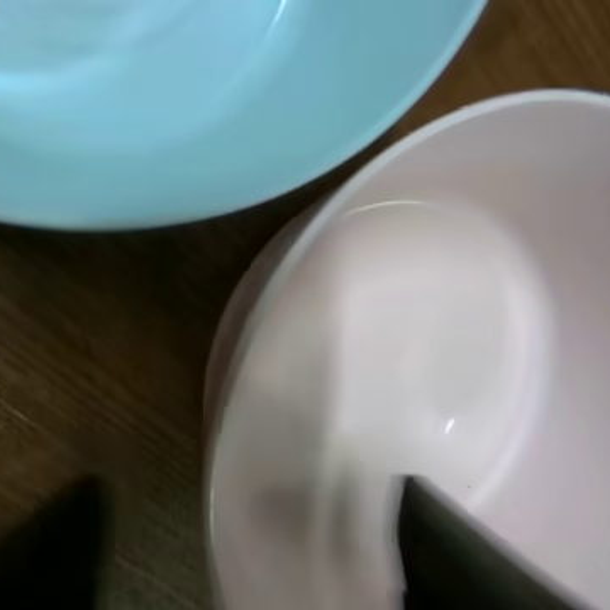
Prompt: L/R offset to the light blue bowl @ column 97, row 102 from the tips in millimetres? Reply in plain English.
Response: The lateral move that lines the hand up with the light blue bowl @ column 97, row 102 is 29 mm to the left.

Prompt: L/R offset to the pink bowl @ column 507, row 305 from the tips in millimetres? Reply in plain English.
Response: The lateral move that lines the hand up with the pink bowl @ column 507, row 305 is 65 mm to the right.

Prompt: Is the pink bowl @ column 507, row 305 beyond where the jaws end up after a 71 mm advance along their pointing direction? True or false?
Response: False

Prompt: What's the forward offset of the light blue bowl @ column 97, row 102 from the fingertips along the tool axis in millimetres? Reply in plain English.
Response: To be level with the light blue bowl @ column 97, row 102, the gripper must still advance 41 mm.

